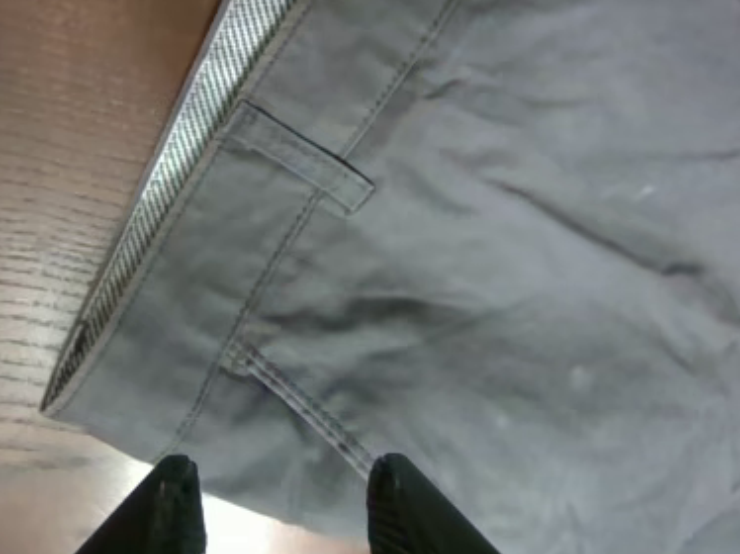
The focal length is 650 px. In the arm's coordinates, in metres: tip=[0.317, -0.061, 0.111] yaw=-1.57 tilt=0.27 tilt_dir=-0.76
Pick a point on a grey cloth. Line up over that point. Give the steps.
Grey cloth: pixel (529, 260)
Where the gripper would land: (218, 275)
Gap right in the image ≈ 0.108 m
Gap up in the image ≈ -0.001 m
Image right, in the arm's axes = (cos(yaw), sin(yaw)) = (cos(-1.57), sin(-1.57)) = (0.001, -1.000)
Image up, in the arm's axes = (-sin(yaw), cos(yaw)) = (1.000, 0.001)
Move = gap right × image right + gap up × image up = 0.108 × (0.001, -1.000) + (-0.001) × (1.000, 0.001) = (-0.001, -0.108) m
Goal = tip + move = (0.317, -0.061) + (-0.001, -0.108) = (0.316, -0.169) m
Distance to move = √((-0.001)² + (-0.108)²) = 0.108 m
Lined up to begin with (within 0.02 m)? 0.108 ≥ 0.02, so no
